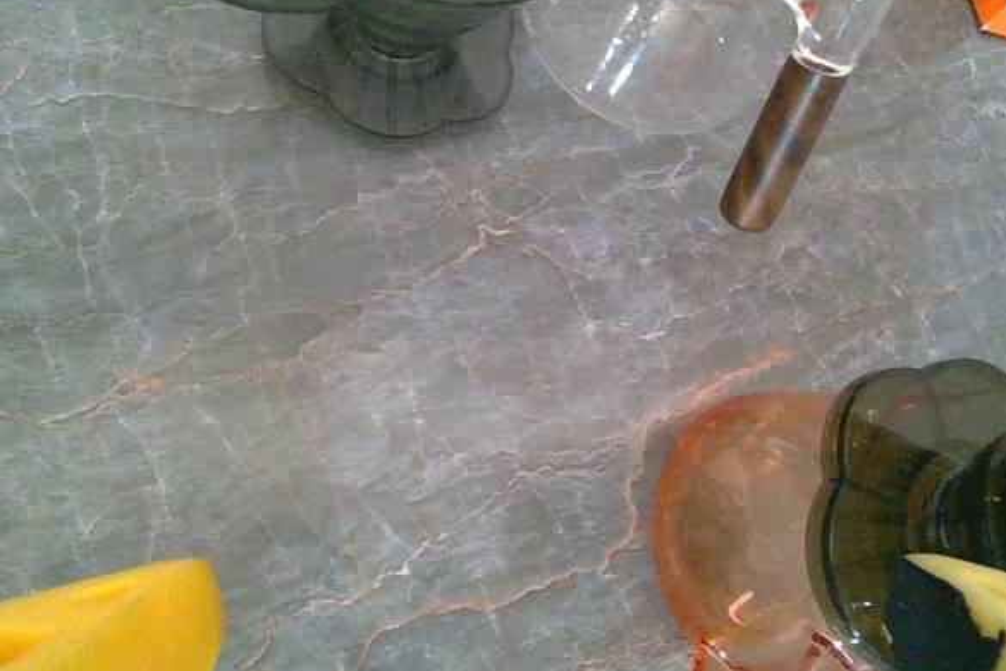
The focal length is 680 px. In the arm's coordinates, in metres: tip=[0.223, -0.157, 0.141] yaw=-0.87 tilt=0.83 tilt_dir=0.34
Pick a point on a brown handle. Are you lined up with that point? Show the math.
Brown handle: at (803, 95)
Spot straight below the gripper: (403, 576)
Error right in the picture ~ 0.106 m
Error up in the picture ~ 0.145 m
Picture right, in the arm's axes = (cos(yaw), sin(yaw)) = (cos(-0.87), sin(-0.87)) = (0.645, -0.764)
Picture up, in the arm's axes = (-sin(yaw), cos(yaw)) = (0.764, 0.645)
Move = error right * picture right + error up * picture up = 0.106 * (0.645, -0.764) + 0.145 * (0.764, 0.645) = (0.179, 0.013) m
Goal = tip + move = (0.223, -0.157) + (0.179, 0.013) = (0.402, -0.144) m
Distance to move = sqrt(0.179**2 + 0.013**2) = 0.179 m
Lined up (within 0.02 m)? 0.179 >= 0.02, so no
